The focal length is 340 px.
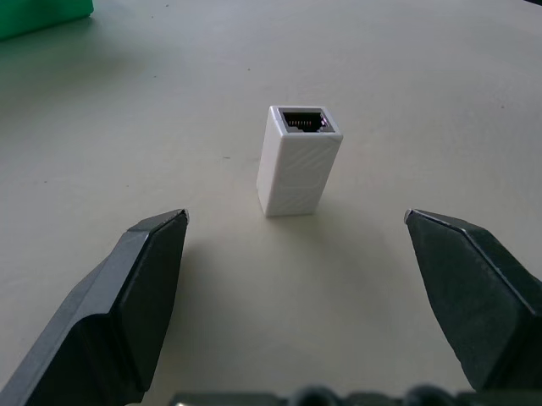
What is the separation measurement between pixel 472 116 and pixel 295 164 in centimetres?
14.5

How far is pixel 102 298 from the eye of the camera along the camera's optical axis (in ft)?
0.20

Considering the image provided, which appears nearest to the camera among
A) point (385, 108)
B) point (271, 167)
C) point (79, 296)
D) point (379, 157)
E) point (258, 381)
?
point (79, 296)

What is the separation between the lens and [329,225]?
0.12 meters

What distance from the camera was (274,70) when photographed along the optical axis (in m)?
0.19

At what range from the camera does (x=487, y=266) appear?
68mm

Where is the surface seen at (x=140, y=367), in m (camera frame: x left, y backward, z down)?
(0.026, -0.065, 0.032)

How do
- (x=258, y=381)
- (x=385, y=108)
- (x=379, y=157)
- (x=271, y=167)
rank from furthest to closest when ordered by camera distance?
(x=385, y=108) → (x=379, y=157) → (x=271, y=167) → (x=258, y=381)

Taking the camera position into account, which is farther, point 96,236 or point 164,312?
point 96,236

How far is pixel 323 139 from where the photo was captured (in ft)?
0.33

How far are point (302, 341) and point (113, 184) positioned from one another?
8.1cm

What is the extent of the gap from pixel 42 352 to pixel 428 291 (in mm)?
88

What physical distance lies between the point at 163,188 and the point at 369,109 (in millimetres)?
117

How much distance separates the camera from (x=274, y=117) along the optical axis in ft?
0.33

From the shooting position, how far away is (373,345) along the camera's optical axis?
9.1 cm

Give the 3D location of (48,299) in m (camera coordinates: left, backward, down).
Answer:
(0.058, -0.086, 0.025)

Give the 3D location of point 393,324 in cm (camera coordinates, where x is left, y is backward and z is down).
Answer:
(-3.5, -9.5, 3.4)

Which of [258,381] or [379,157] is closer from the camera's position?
[258,381]

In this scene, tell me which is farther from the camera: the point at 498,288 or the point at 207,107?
the point at 207,107

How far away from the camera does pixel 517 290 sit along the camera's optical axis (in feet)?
0.20

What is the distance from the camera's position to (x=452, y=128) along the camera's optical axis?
17.8 cm

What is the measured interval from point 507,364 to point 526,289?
15 millimetres

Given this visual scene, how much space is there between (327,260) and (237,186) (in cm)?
4.3
